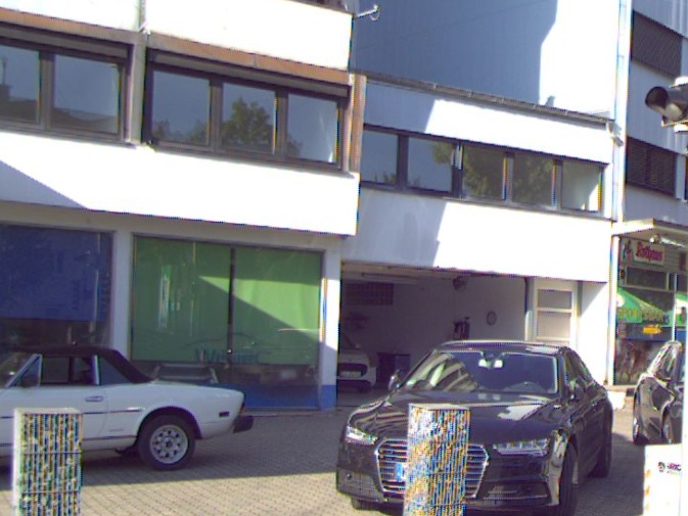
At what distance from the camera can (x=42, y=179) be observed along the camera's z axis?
634 inches

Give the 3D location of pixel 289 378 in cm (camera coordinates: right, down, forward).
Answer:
(-92, 208, 1824)

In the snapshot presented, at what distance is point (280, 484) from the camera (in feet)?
30.1

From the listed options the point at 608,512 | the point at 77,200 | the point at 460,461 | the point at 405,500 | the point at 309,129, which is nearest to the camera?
the point at 405,500

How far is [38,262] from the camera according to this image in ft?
54.9

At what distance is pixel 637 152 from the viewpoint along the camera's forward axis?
22084mm

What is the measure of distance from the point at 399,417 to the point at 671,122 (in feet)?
9.23

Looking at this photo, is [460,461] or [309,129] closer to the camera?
[460,461]

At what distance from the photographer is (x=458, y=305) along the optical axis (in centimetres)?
2448

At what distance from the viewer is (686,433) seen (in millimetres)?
8256

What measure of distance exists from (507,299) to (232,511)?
15.9 meters

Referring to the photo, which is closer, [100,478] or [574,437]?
[574,437]

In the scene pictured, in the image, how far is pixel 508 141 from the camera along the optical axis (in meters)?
20.4

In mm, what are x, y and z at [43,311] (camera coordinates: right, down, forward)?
(-4622, 845, 16693)

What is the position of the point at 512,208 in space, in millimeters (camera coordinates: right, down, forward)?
(3439, -971, 20276)

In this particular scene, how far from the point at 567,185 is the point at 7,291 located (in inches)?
458

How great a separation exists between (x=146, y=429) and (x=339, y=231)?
845 cm

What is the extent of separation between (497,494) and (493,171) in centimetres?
1729

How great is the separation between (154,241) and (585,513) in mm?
10963

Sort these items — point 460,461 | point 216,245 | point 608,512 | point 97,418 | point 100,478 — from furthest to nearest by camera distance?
point 216,245 → point 97,418 → point 100,478 → point 608,512 → point 460,461

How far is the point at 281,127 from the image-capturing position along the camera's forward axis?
20755 mm

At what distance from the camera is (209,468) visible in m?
10.5

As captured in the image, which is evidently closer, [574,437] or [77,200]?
[574,437]
